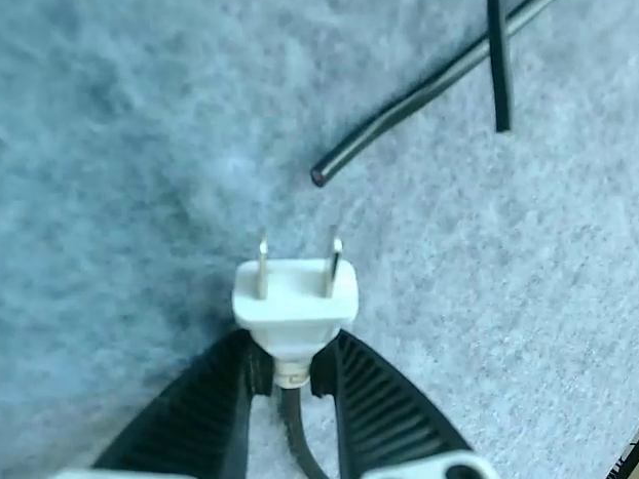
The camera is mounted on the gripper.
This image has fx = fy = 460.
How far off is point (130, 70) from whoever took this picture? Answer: about 10.9 cm
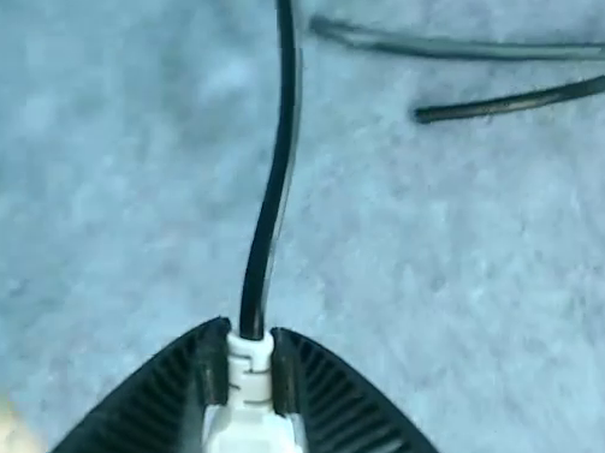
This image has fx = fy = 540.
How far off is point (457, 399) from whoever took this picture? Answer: about 22.1 cm
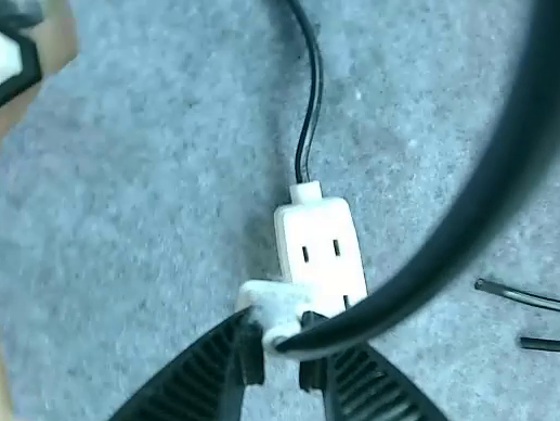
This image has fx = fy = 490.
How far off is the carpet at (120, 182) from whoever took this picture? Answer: about 18.7 cm
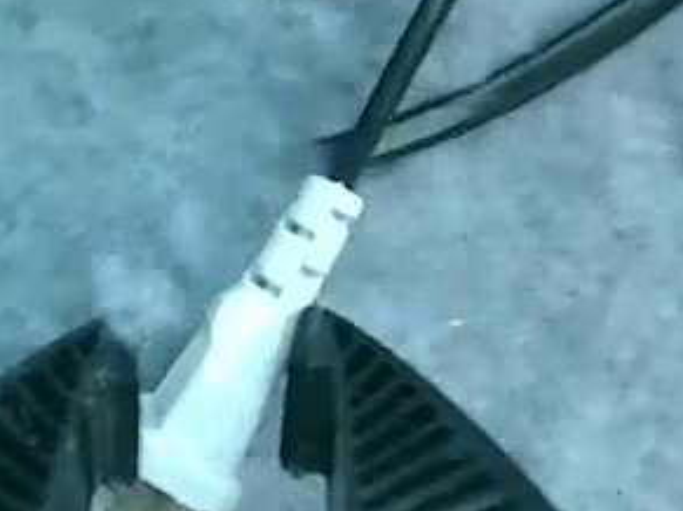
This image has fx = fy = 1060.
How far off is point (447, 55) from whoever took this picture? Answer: about 13.3 cm
